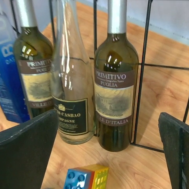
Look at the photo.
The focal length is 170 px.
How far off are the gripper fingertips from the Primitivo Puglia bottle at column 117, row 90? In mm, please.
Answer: About 118 mm.
